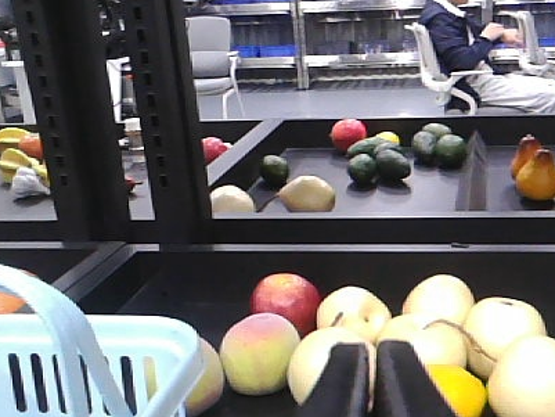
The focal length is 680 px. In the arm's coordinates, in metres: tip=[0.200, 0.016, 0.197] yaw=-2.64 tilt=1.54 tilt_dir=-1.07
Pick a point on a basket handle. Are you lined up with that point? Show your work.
Basket handle: pixel (69, 329)
Spot straight below the gripper: below the image
Gap right in the image ≈ -0.128 m
Gap up in the image ≈ 0.164 m
Image right, in the arm's axes = (cos(yaw), sin(yaw)) = (cos(-2.64), sin(-2.64)) = (-0.877, -0.481)
Image up, in the arm's axes = (-sin(yaw), cos(yaw)) = (0.481, -0.877)
Move = gap right · image right + gap up · image up = -0.128 · (-0.877, -0.481) + 0.164 · (0.481, -0.877) = (0.191, -0.082) m
Goal = tip + move = (0.200, 0.016) + (0.191, -0.082) = (0.391, -0.066) m
Distance to move = √(0.191² + (-0.082)²) = 0.208 m
Lined up (within 0.02 m)? 0.208 ≥ 0.02, so no
